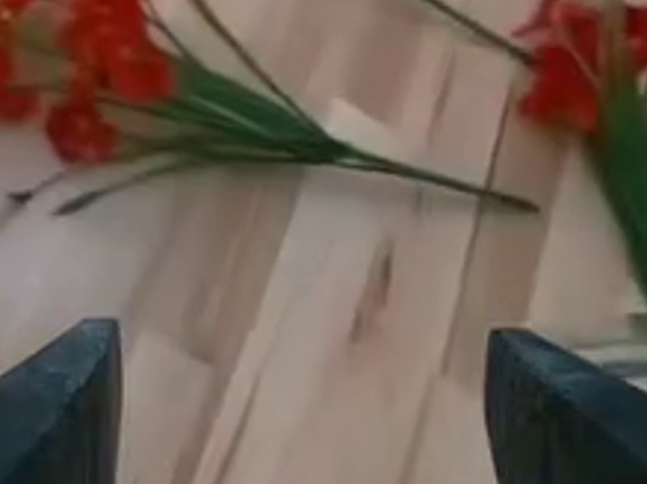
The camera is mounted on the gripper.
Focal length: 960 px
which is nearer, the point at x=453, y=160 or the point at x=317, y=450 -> It's the point at x=317, y=450.
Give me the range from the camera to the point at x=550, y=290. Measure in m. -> Depth: 0.488m.
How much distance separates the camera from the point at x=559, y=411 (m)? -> Looks like 0.089m.
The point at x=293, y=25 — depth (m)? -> I'd say 0.449m.
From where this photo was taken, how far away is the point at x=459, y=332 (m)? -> Somewhere near 0.455m.
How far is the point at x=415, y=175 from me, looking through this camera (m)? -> The point at x=415, y=175 sits about 0.459m away.
